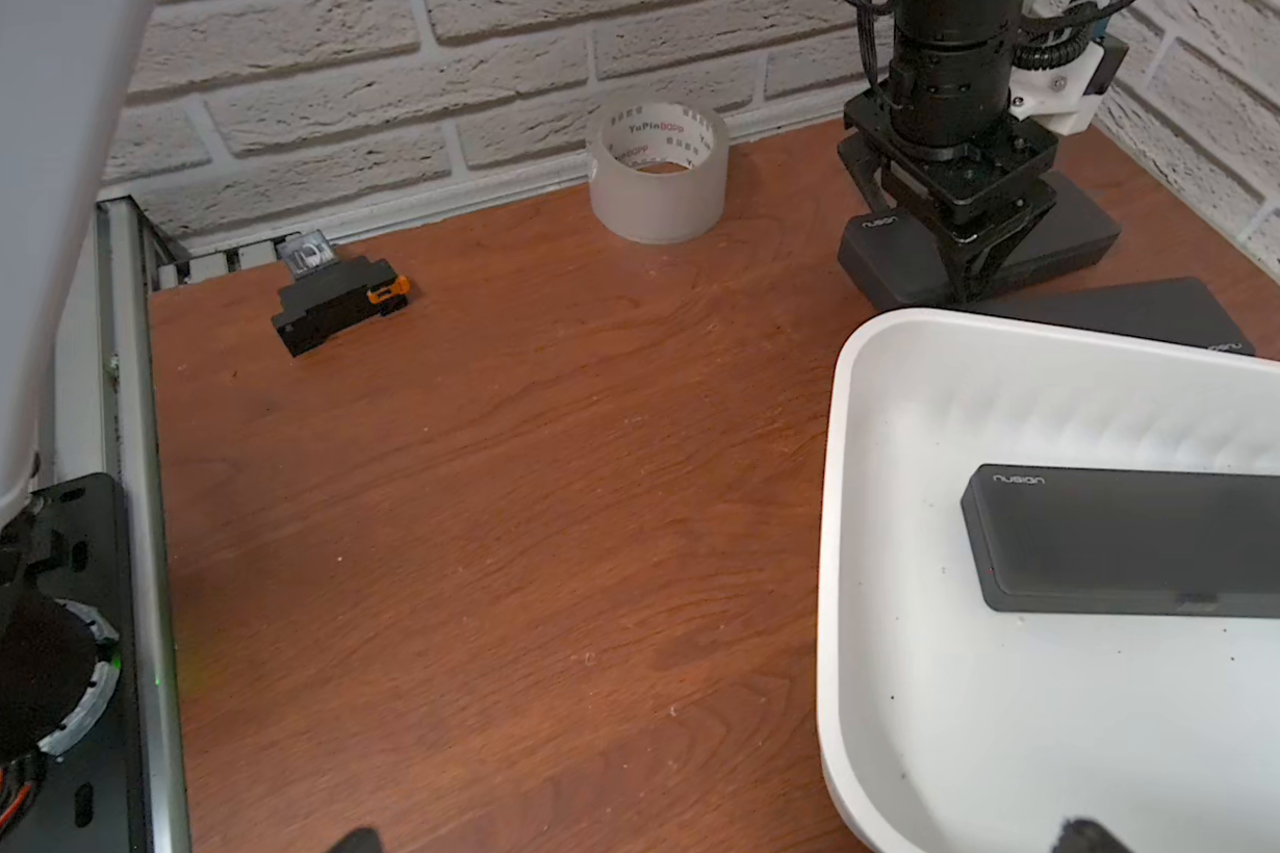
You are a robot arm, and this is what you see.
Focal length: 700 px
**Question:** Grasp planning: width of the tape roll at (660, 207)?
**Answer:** I'd put it at 9 centimetres.

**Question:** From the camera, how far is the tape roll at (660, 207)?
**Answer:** Somewhere near 46 centimetres.

